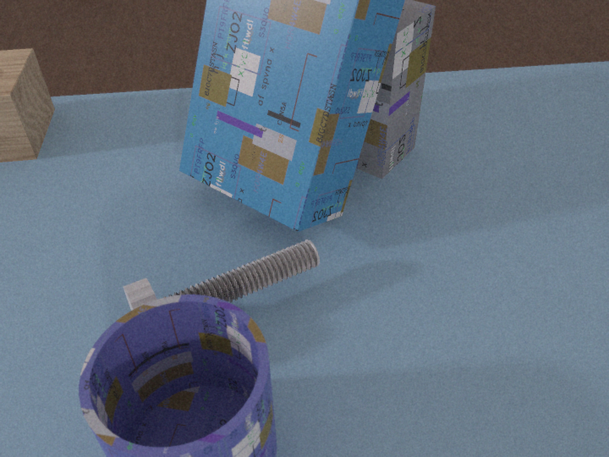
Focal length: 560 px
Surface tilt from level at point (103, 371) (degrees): 90
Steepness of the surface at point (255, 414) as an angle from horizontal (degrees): 89
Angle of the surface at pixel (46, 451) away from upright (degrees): 90
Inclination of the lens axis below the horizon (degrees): 43
